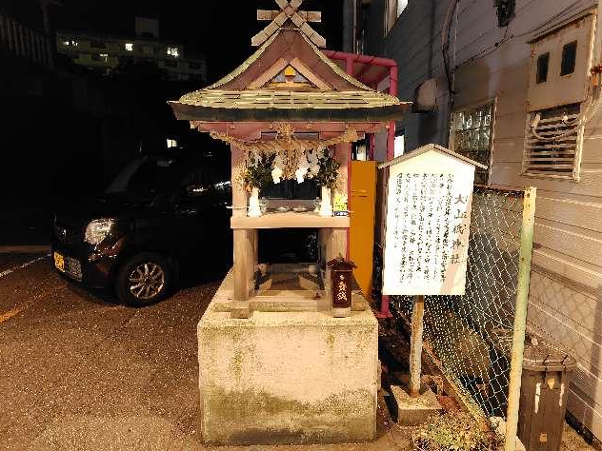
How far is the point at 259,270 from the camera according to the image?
5.24 m

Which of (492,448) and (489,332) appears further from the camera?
(489,332)

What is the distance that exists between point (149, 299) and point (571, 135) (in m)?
6.45

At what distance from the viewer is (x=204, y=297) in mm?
7517

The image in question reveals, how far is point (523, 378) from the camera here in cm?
358

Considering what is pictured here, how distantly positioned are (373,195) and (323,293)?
2.69 m

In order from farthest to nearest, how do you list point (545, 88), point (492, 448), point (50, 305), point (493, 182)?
point (50, 305) → point (493, 182) → point (545, 88) → point (492, 448)

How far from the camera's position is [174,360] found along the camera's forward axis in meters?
5.30

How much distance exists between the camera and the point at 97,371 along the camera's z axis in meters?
4.99

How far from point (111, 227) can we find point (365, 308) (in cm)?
457

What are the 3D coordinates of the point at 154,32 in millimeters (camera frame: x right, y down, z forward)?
(-23270, -30706, 65697)

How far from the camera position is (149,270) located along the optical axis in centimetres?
703

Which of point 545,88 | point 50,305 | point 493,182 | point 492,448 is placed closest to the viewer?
point 492,448

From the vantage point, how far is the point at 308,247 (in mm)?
10615

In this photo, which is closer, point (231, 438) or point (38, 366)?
point (231, 438)

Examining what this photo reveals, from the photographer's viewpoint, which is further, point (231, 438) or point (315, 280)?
point (315, 280)

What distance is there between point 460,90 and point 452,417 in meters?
5.26

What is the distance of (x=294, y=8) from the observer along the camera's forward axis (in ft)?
12.0

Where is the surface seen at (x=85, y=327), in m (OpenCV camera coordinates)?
(-3.22, 1.53, 6.16)

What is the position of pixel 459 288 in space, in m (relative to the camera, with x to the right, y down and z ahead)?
(1.43, 0.57, 3.71)

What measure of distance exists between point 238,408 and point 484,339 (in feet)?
9.93

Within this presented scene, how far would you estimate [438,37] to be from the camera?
788 cm

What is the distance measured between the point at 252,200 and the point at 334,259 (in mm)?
960
